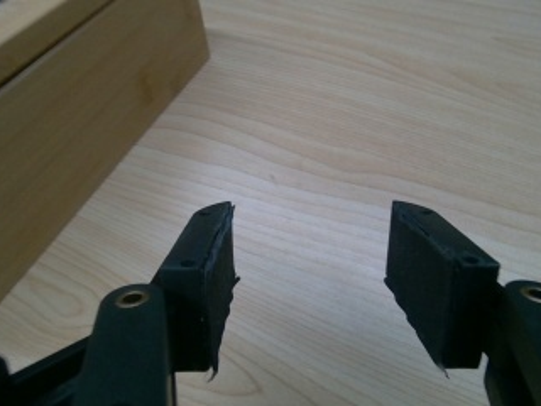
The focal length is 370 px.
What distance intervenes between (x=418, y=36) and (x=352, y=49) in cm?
5.5

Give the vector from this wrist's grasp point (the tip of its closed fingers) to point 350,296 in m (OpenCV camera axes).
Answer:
(0.025, 0.037, 0.056)

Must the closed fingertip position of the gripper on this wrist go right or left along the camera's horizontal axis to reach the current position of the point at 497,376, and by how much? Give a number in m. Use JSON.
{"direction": "right", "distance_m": 0.030}

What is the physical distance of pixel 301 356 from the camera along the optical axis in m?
0.154

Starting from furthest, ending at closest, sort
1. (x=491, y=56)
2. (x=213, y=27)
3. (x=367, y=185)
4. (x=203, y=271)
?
(x=213, y=27) → (x=491, y=56) → (x=367, y=185) → (x=203, y=271)

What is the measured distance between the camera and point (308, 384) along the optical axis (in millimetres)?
148

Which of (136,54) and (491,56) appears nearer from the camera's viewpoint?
(136,54)

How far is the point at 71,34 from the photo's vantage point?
0.167 metres

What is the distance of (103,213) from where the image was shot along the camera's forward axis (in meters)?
0.202

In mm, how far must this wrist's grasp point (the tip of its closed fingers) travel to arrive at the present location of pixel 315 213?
84

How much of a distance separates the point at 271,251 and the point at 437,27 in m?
0.231

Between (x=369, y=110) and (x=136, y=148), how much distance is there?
0.149 m

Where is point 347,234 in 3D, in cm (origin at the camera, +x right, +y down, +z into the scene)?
(3.9, 1.6, 18.7)

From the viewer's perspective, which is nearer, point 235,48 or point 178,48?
point 178,48

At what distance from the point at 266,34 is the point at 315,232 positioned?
18.2 centimetres

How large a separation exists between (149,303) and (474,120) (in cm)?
23.0

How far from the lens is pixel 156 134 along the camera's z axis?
234 millimetres

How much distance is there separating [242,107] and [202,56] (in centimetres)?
5.7

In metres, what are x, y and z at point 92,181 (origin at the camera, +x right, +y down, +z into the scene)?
(-0.099, -0.012, 0.206)

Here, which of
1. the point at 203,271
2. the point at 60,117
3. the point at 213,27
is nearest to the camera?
the point at 203,271

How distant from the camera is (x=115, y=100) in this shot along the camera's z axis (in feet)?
0.668

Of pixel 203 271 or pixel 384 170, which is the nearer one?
pixel 203 271

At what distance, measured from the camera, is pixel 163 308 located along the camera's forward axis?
0.065 metres

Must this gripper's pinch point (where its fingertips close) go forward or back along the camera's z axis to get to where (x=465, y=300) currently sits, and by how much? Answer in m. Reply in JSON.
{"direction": "back", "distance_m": 0.043}

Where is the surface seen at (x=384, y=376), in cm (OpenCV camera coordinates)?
(4.7, 7.1, 14.8)

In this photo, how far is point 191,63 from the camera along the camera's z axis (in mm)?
258

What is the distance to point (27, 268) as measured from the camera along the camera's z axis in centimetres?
18.4
